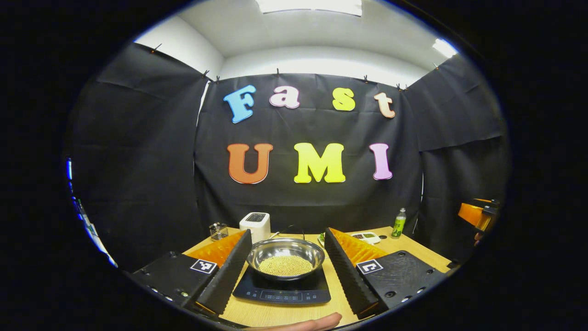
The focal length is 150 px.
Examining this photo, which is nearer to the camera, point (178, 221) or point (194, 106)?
point (178, 221)

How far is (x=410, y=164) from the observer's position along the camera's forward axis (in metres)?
0.834

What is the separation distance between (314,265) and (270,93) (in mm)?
1226

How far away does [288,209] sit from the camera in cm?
92.0

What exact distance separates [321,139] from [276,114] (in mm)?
375

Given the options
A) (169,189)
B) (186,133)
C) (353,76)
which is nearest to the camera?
(169,189)

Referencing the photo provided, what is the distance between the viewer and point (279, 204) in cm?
92.4

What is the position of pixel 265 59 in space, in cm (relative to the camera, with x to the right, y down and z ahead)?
(-31.0, -143.2, 123.8)

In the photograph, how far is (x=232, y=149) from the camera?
3.077 ft

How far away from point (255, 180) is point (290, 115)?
566mm

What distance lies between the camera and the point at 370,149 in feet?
3.038

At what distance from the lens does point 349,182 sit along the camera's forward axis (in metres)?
0.915

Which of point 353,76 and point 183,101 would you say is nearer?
point 183,101

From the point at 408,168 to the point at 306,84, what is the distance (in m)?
1.086

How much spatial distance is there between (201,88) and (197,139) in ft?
1.815

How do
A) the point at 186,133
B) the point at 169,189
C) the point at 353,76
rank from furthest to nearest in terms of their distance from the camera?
1. the point at 353,76
2. the point at 186,133
3. the point at 169,189

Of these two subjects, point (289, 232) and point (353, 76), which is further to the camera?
point (353, 76)

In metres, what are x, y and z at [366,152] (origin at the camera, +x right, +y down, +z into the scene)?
(0.519, -0.120, 0.927)

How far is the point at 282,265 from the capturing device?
1.362 feet

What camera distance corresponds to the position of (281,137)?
38.14 inches

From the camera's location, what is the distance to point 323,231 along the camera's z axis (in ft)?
2.934

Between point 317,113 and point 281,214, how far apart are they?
83.1 centimetres

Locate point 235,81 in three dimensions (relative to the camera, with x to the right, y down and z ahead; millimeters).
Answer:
(-504, -872, 1029)
